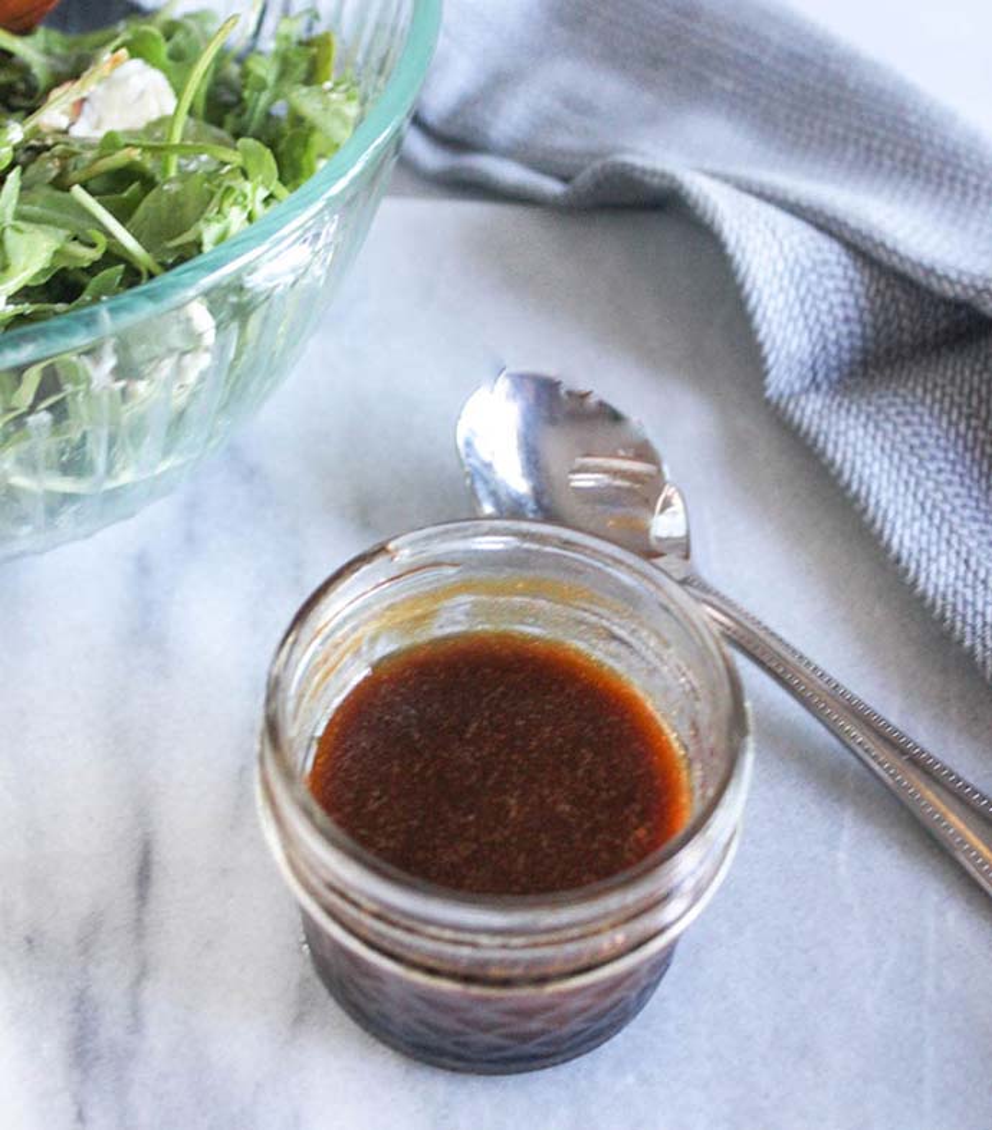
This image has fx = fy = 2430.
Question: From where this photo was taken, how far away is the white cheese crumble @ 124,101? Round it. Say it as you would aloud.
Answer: Forty-seven centimetres

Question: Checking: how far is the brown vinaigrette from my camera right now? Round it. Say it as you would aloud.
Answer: Thirty-nine centimetres

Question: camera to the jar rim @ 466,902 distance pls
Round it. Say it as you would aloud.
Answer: Thirty-four centimetres

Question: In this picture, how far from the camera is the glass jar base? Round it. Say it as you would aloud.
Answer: Thirty-six centimetres

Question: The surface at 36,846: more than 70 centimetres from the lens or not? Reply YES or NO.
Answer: NO

